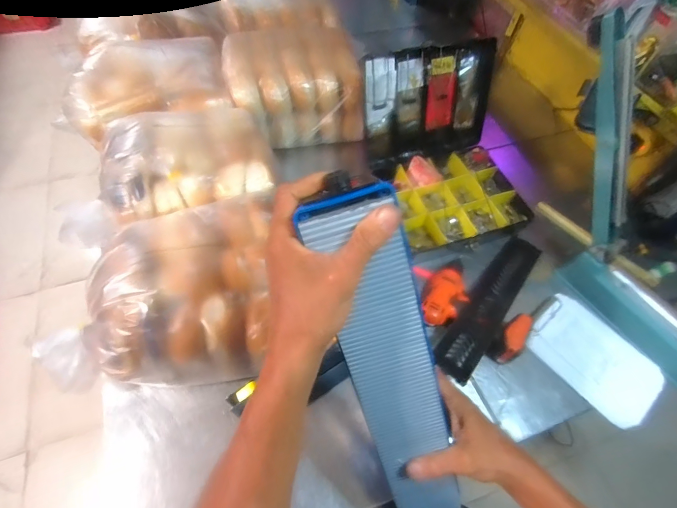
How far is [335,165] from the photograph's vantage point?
93.0 cm

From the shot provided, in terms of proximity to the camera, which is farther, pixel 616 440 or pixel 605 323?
pixel 616 440

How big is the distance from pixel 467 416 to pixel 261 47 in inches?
31.54

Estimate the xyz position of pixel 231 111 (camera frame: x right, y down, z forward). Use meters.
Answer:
(-0.208, -0.276, 0.686)

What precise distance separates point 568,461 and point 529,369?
94.1 centimetres

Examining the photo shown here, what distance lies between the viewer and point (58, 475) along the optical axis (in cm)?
107.8

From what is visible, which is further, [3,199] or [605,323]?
[3,199]

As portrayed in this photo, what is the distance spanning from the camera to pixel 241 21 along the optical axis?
85.8 cm

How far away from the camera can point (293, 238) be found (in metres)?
0.258

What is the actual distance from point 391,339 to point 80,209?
0.586 metres

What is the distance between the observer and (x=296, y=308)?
23.9 cm

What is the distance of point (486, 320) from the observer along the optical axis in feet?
2.109

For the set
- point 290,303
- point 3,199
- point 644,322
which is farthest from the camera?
point 3,199

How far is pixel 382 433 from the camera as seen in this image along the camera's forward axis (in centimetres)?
35.1

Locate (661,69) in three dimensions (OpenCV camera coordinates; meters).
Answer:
(0.645, -0.368, 0.703)

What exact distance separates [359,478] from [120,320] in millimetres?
411

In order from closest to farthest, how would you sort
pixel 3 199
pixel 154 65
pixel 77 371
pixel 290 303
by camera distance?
pixel 290 303 < pixel 77 371 < pixel 154 65 < pixel 3 199

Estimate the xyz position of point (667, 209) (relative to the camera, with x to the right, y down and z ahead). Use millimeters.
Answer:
(734, -99, 788)

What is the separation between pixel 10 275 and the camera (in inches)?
49.08

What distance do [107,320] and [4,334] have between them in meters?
1.092

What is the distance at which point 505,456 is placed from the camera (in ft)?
1.182

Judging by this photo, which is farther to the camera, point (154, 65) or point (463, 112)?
point (463, 112)

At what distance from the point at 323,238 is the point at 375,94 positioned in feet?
1.829
